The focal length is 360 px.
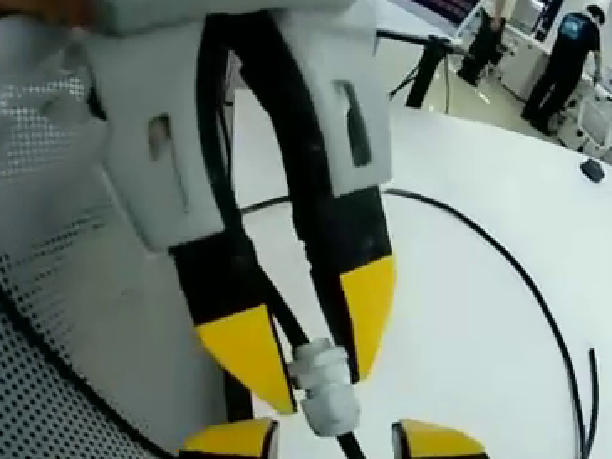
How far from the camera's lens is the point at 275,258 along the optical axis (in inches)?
12.09

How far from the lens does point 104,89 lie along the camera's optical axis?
2.86 inches

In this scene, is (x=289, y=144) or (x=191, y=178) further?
(x=289, y=144)

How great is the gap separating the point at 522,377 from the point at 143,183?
0.330 meters

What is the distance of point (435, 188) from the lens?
16.87 inches

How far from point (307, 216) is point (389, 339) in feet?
0.652

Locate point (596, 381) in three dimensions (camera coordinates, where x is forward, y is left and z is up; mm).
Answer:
(261, -313, -157)

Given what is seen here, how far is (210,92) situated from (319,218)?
0.159ft

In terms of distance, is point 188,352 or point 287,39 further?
point 188,352

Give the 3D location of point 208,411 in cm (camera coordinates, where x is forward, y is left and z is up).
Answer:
(21.5, 7.0, -12.3)

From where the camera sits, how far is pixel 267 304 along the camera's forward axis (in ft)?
0.317

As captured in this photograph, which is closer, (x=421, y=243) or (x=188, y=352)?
(x=188, y=352)

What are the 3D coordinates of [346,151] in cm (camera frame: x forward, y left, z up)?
(9.9, -1.1, 2.2)

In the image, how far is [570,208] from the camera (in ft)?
1.627

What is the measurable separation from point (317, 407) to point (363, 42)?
112 mm

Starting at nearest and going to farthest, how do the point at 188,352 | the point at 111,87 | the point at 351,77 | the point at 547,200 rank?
1. the point at 111,87
2. the point at 351,77
3. the point at 188,352
4. the point at 547,200

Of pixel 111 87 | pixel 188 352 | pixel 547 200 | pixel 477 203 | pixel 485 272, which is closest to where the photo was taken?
pixel 111 87

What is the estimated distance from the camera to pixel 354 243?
0.339 ft

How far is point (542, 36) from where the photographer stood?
3.920m

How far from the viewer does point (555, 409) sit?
237 mm

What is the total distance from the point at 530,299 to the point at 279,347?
1.135 ft

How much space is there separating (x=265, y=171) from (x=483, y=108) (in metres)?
3.317

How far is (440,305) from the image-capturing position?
30.2 centimetres
